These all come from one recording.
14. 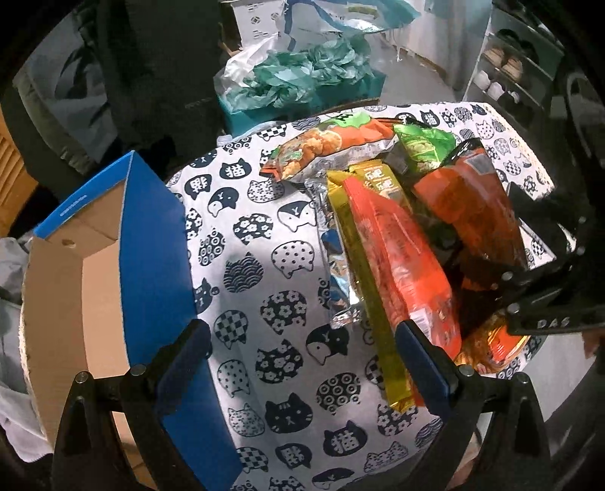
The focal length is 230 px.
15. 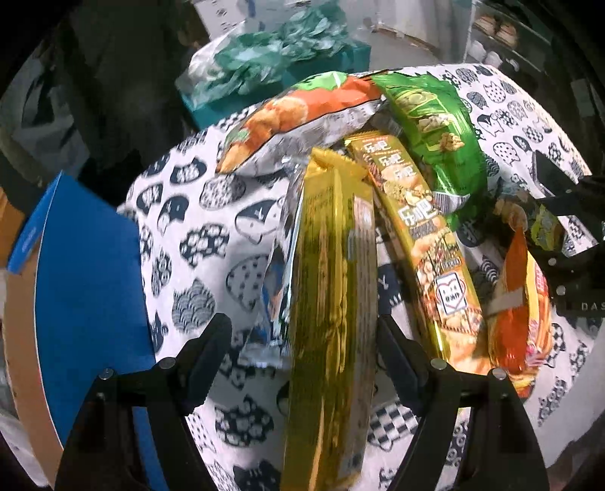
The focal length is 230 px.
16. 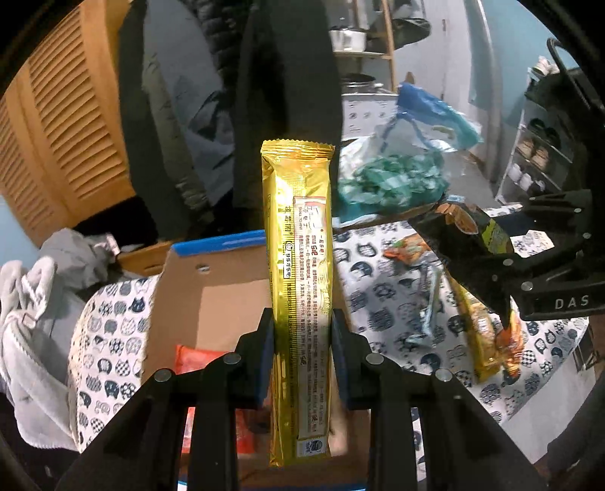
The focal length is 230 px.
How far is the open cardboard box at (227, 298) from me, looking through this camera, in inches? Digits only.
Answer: 14.3
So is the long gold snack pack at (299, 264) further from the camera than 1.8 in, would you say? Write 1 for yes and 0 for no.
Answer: 1
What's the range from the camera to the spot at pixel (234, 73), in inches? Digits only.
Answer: 15.8
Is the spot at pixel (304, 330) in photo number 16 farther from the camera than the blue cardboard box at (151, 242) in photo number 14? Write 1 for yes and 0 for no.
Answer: 0
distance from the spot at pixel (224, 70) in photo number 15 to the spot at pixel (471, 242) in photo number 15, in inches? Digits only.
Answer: 14.1
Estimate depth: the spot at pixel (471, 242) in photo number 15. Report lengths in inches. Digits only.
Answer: 6.0
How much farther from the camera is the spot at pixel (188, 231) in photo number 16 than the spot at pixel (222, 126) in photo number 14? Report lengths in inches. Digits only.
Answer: 7.6
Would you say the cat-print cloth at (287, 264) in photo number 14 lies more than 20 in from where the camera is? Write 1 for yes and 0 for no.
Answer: 0
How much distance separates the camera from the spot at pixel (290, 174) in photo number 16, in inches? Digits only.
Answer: 4.4
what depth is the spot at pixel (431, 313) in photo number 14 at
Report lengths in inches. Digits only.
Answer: 4.9
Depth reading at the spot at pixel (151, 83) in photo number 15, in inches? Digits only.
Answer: 7.8
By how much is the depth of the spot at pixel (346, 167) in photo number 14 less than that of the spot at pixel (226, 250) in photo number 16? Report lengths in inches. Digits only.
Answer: 2.5
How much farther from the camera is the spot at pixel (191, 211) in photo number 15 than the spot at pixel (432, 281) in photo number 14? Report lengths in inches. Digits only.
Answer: 1.5
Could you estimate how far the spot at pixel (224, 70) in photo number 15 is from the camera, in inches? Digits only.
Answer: 9.1
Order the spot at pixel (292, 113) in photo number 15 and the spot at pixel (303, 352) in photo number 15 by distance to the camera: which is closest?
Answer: spot at pixel (303, 352) in photo number 15
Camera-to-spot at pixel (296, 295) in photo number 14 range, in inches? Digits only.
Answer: 8.2
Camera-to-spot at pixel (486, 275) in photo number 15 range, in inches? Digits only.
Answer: 5.5
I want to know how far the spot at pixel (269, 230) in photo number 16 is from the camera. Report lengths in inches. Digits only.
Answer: 4.4
